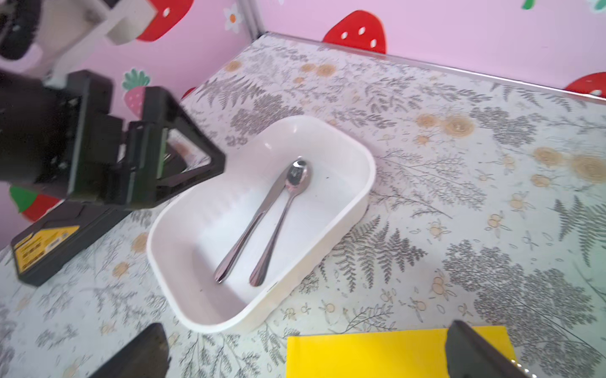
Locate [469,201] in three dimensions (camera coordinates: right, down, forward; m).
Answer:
(0.194, 0.013, 0.329)

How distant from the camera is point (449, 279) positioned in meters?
0.286

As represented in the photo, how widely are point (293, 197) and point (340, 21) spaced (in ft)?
1.294

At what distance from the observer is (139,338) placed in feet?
0.279

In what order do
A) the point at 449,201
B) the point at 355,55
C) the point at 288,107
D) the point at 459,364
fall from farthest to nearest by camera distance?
the point at 355,55 → the point at 288,107 → the point at 449,201 → the point at 459,364

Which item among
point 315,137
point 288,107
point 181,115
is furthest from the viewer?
point 288,107

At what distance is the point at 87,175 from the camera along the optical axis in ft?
0.494

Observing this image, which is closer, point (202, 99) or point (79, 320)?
point (79, 320)

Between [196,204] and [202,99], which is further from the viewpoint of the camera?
[202,99]

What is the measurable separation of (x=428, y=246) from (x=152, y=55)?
597 mm

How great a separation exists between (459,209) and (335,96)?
10.54 inches

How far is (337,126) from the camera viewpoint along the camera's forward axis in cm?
44.6

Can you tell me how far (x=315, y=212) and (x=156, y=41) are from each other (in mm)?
479

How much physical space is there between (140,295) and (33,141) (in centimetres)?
25.3

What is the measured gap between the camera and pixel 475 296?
27.4 centimetres

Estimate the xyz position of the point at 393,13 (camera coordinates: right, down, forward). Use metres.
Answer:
(0.163, -0.296, 0.497)

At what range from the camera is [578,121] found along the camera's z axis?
359 mm

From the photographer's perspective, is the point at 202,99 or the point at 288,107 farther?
the point at 202,99

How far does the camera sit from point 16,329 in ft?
1.174

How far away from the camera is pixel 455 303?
0.898 ft

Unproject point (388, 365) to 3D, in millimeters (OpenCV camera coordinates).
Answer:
(76, 146, 257)

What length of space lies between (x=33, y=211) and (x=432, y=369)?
0.654 m

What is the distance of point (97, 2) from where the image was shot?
170 millimetres
